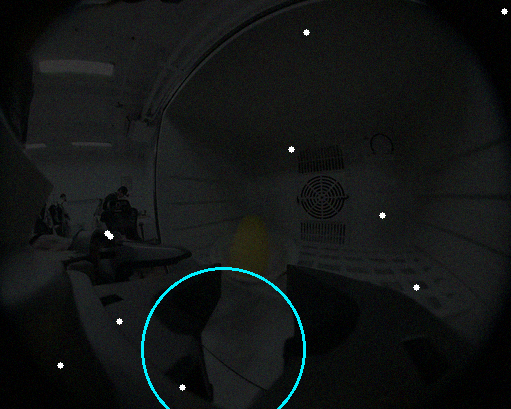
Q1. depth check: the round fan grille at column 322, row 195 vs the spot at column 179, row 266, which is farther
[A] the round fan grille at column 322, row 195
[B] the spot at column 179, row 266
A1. [A]

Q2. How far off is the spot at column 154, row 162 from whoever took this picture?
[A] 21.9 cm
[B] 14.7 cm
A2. [B]

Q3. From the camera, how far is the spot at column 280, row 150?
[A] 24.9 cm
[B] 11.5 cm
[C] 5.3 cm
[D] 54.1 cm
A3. [A]

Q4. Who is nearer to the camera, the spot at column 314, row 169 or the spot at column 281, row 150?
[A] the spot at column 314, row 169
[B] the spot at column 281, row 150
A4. [A]

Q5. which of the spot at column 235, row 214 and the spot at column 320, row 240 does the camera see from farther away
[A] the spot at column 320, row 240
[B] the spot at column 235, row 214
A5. [B]

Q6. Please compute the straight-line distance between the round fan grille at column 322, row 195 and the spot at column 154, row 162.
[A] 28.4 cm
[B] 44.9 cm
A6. [A]

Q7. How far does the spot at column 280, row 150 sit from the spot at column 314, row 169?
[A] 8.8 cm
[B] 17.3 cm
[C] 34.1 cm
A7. [A]

